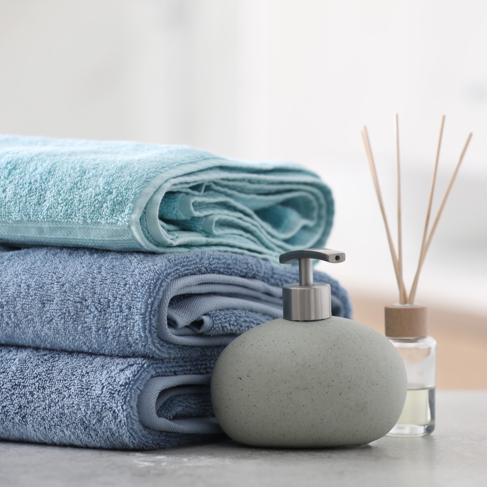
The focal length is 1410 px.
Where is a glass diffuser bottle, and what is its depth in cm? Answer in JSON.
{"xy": [415, 368], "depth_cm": 91.0}
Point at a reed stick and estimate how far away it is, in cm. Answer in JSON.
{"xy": [428, 209], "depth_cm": 93.1}
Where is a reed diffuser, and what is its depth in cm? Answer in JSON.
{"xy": [407, 309], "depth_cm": 90.5}
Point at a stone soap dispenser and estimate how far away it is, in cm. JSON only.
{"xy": [309, 374], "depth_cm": 83.2}
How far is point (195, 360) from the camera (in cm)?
88.3
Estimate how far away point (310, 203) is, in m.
1.01
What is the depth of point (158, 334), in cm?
84.3
